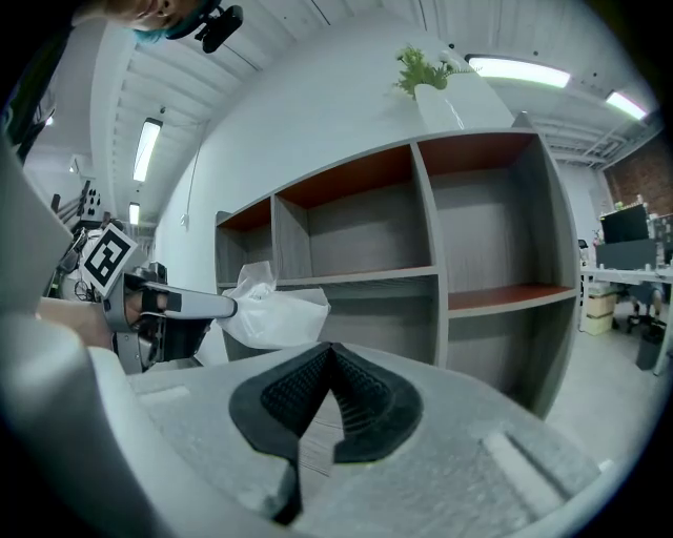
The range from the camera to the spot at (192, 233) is 847 mm.
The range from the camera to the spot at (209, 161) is 785 mm.
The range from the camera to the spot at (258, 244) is 536 mm.
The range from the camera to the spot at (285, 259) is 348 mm.
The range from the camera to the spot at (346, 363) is 87 mm.
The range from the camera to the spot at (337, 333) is 412 mm.
